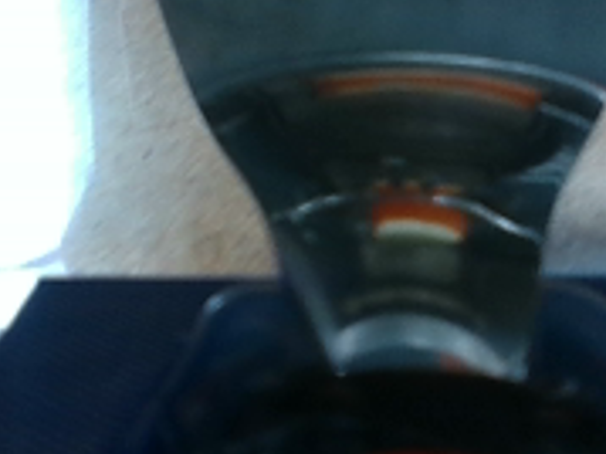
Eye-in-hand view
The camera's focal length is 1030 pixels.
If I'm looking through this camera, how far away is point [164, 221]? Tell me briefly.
Somewhere near 26 cm.
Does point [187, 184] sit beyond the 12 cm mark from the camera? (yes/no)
Yes.
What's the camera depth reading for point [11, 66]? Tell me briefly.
25 cm.
